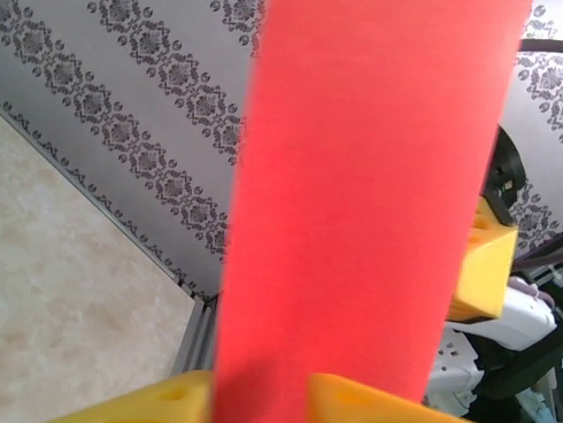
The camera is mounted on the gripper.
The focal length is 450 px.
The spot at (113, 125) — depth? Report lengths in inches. 27.2 inches
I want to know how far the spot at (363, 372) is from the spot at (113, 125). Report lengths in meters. 0.674 meters
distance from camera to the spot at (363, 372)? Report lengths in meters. 0.102 meters
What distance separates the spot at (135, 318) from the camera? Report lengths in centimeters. 56.4 centimeters
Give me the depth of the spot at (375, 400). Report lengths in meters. 0.076 meters
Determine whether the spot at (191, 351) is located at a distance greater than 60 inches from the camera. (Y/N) N
